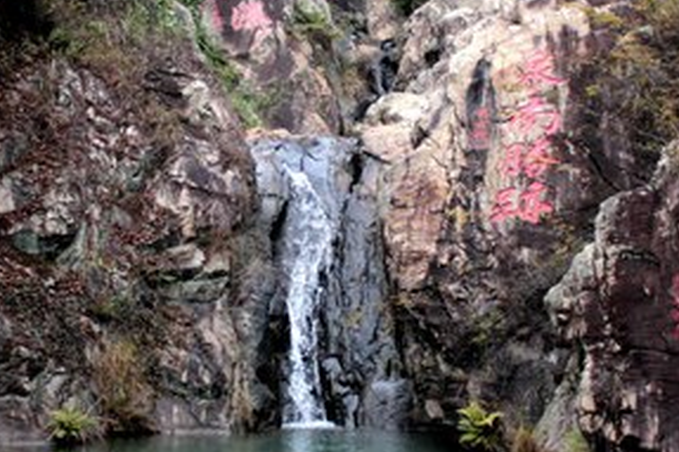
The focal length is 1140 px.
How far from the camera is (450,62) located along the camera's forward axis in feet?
51.2

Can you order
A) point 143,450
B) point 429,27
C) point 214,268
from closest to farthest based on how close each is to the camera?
point 143,450 < point 214,268 < point 429,27

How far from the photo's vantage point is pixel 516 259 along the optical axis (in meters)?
13.7

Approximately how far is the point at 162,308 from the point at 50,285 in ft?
5.42

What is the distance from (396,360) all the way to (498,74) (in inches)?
174

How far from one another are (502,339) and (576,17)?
4.12 meters

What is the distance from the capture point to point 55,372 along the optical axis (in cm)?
1374

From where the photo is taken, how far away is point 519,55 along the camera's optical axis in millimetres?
14383

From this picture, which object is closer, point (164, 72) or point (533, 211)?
point (533, 211)

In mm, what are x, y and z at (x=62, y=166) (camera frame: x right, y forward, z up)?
(-3668, 14915, 786)

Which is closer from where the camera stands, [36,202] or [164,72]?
[36,202]

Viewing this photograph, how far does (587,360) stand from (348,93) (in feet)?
52.6

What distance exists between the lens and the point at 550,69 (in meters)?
14.0

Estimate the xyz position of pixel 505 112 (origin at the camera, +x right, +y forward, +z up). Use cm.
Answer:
(205, 1413, 142)

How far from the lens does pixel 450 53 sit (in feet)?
54.7

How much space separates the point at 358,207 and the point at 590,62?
5.11 m

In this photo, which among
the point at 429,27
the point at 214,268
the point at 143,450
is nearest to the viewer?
the point at 143,450

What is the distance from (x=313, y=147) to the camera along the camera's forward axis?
63.3ft

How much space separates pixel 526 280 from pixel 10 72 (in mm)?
7342

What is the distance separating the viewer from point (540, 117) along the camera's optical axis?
1377cm

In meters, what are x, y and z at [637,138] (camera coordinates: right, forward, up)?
(3.45, 13.27, 1.02)

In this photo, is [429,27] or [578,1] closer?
[578,1]

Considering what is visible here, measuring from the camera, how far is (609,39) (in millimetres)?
13832
